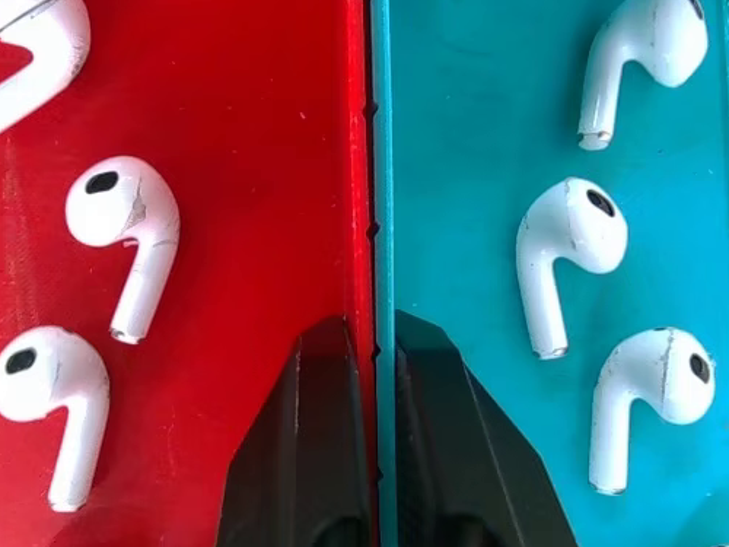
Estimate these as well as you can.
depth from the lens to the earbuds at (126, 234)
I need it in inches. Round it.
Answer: About 4 in.
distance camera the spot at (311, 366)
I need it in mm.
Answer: Looks like 71 mm.
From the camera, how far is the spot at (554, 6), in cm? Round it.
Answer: The camera is 14 cm from the spot at (554, 6).
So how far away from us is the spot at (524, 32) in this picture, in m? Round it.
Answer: Depth: 0.14 m.
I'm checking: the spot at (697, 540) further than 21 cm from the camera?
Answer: no
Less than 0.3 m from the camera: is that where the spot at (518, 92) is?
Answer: yes
